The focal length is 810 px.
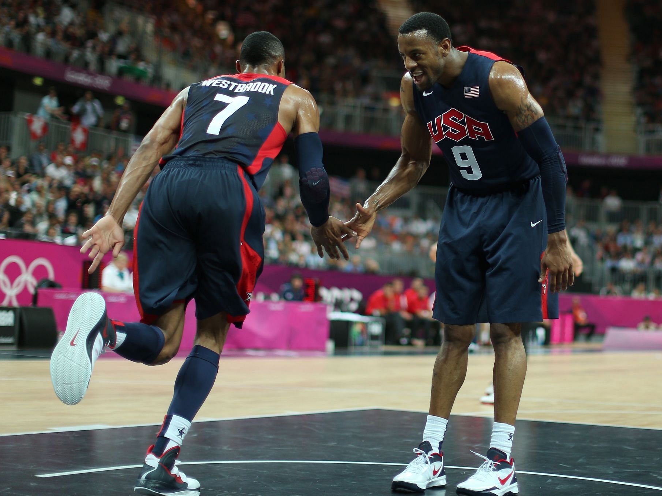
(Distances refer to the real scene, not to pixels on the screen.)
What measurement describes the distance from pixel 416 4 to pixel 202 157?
34.2 m

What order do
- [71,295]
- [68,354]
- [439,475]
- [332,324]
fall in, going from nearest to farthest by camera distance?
[68,354] < [439,475] < [71,295] < [332,324]

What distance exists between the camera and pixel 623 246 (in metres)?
29.3

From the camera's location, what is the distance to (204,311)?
360cm

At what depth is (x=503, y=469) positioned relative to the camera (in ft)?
11.9

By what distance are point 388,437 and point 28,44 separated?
18.2m

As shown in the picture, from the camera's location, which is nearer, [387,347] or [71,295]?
[71,295]

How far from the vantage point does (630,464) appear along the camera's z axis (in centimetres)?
430

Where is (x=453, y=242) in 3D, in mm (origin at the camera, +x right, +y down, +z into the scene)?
(622, -30, 4096)

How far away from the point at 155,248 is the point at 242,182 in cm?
48

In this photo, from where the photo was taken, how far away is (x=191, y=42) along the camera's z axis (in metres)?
26.3

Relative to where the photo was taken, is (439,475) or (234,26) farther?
(234,26)

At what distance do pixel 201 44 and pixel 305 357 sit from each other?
648 inches

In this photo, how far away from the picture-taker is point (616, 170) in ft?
112

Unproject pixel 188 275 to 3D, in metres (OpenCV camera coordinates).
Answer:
(-0.62, 0.12, 3.52)

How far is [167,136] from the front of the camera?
3.84 metres

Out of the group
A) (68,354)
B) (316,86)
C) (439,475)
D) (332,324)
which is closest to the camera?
(68,354)

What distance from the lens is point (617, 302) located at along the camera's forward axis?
26910mm

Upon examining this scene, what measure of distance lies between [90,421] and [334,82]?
2608 cm

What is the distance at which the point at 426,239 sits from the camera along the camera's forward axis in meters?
25.3

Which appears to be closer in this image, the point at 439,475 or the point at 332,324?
the point at 439,475

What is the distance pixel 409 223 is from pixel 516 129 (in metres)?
22.6

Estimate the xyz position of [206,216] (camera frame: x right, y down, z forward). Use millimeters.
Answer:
(-535, -137, 3463)
